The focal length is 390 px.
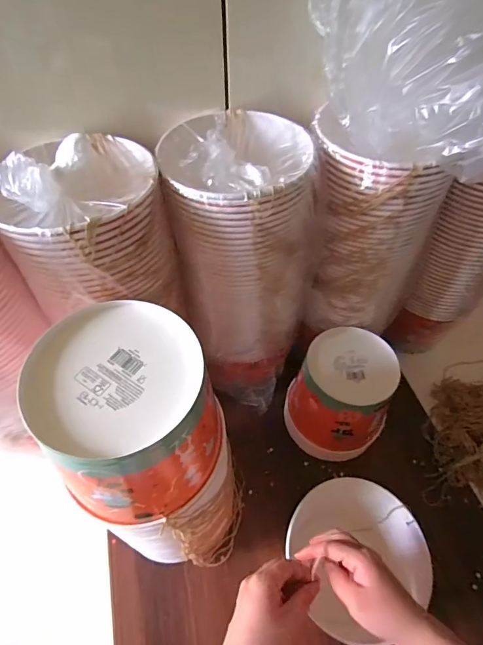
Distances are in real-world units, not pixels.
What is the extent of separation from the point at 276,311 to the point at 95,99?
39.1 cm

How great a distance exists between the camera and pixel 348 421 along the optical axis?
0.55 metres

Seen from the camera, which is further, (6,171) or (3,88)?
(3,88)

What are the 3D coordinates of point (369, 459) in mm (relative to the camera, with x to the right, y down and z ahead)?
(216, 231, 658)

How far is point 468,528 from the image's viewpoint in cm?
58.8

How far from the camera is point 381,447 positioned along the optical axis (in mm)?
667

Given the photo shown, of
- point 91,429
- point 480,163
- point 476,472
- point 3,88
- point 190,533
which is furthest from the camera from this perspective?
point 476,472

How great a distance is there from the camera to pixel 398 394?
70.7cm

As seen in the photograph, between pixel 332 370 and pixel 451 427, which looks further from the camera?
pixel 451 427

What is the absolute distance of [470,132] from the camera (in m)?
0.34

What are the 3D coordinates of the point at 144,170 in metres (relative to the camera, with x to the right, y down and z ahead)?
(-0.105, -0.165, 0.423)

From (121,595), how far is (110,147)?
1.903ft

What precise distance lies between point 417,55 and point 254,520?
2.015ft

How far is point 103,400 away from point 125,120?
42.2 cm

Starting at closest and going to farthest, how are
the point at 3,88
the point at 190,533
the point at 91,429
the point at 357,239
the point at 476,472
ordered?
the point at 91,429, the point at 190,533, the point at 357,239, the point at 3,88, the point at 476,472

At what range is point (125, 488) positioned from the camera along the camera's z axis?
0.29 meters

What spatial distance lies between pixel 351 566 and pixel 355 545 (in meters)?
0.02

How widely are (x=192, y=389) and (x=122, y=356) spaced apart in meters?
0.07

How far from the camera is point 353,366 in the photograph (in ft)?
1.87

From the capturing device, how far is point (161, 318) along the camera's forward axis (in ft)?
1.04

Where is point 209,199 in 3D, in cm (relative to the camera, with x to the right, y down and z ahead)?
(-3.0, -11.6, 36.9)

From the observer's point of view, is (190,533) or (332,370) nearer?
(190,533)

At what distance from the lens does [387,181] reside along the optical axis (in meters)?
0.39
